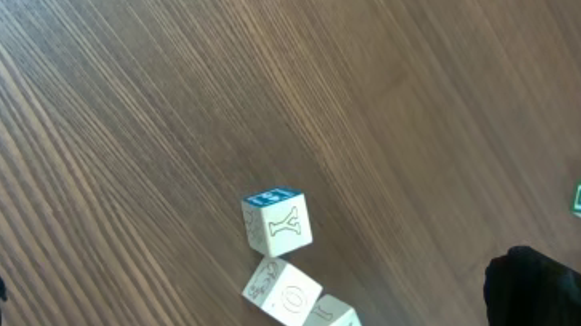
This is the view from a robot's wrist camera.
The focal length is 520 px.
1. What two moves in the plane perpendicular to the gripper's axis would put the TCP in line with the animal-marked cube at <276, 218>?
0.6 inches to the right, 4.9 inches down
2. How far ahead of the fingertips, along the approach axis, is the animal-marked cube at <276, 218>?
6.5 inches
